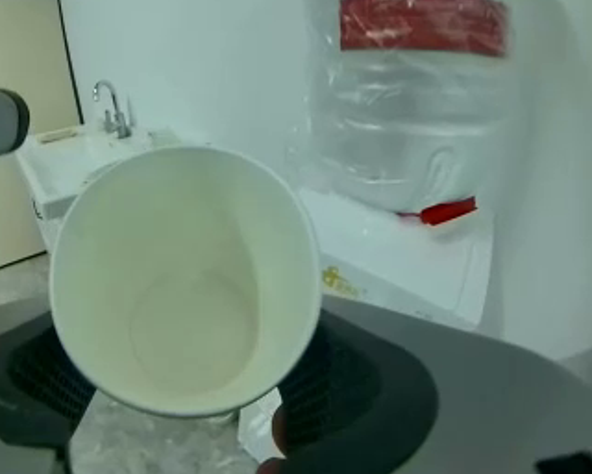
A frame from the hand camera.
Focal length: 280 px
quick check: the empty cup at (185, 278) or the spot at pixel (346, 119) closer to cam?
Going with the empty cup at (185, 278).
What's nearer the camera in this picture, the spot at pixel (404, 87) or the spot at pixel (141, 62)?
The spot at pixel (404, 87) is the nearer one.
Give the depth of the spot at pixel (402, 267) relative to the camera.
That's 0.321 metres.
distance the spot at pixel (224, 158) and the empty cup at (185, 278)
Roughly 0.041 metres.
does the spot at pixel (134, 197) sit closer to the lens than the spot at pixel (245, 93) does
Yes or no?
Yes
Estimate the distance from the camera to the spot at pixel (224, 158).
I'd estimate 0.081 metres.
